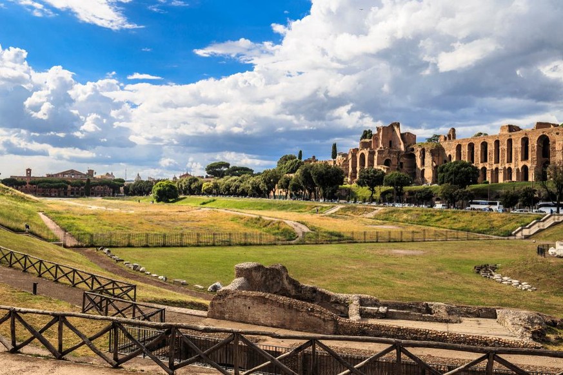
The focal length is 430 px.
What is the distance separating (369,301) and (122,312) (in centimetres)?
1071

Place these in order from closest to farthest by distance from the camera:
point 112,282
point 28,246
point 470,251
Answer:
1. point 112,282
2. point 28,246
3. point 470,251

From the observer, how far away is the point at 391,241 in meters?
49.1

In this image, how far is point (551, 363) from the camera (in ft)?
40.2

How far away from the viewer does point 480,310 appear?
751 inches

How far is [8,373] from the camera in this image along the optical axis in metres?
8.41

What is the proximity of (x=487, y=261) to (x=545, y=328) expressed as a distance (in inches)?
784

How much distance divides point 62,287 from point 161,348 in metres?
8.18

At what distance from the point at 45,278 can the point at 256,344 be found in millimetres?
11698

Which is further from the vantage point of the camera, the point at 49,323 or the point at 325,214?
the point at 325,214

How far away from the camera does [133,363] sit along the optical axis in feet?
35.0

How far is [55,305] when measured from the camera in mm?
15250

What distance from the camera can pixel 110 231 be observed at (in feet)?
152

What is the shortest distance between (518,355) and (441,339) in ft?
7.43

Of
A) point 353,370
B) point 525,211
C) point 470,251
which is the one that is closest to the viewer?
point 353,370

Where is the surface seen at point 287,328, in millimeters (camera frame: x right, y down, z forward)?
(227, 4961, 15164)

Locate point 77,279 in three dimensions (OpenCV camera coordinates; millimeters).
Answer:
(-9366, 4224, 19797)

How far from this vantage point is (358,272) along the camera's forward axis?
30656mm

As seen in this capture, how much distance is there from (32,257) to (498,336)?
19.3 m

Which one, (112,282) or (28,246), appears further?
(28,246)

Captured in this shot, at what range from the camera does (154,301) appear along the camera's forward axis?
57.7ft

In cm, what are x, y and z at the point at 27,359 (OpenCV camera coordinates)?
(-546, 369, 926)

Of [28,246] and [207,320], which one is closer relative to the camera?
[207,320]
